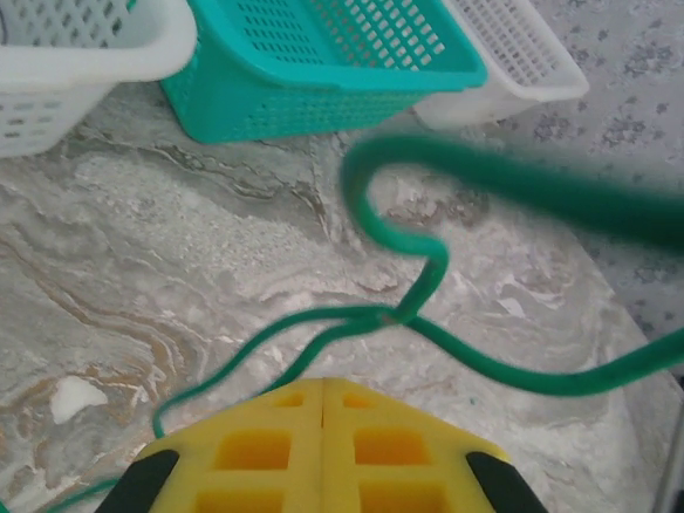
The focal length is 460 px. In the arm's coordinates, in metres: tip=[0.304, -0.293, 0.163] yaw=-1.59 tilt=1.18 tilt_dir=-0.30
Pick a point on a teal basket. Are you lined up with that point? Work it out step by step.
Teal basket: pixel (322, 80)
Going straight down, the gripper lands at: (130, 492)
Gap right in the picture ~ 0.024 m
Gap up in the picture ~ 0.170 m
Picture right, in the arm's axes = (cos(yaw), sin(yaw)) = (cos(-1.59), sin(-1.59)) = (-0.019, -1.000)
Picture up, in the arm's axes = (-sin(yaw), cos(yaw)) = (1.000, -0.019)
Move = gap right * picture right + gap up * picture up = 0.024 * (-0.019, -1.000) + 0.170 * (1.000, -0.019) = (0.170, -0.027) m
New position = tip + move = (0.304, -0.293) + (0.170, -0.027) = (0.474, -0.320) m
Length of the move = sqrt(0.170**2 + (-0.027)**2) = 0.172 m
Lined up (within 0.02 m)? 0.172 >= 0.02, so no
